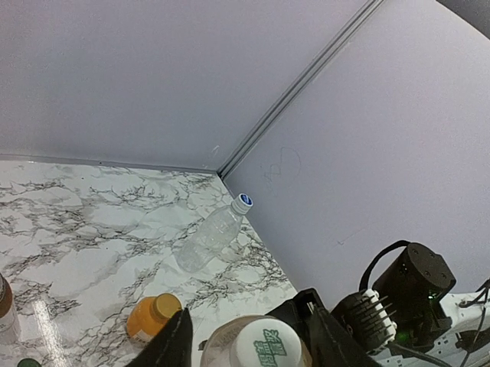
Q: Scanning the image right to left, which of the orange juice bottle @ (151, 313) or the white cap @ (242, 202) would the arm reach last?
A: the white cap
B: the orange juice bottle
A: B: the orange juice bottle
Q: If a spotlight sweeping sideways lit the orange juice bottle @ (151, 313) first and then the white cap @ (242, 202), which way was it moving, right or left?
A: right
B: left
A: A: right
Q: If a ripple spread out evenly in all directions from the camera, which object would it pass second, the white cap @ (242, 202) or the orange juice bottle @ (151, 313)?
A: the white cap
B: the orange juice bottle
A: A: the white cap
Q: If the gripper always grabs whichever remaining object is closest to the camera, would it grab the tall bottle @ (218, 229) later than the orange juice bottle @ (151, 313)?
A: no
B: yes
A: B: yes
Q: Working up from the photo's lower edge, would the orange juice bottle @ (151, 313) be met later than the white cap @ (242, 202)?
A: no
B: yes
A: A: no
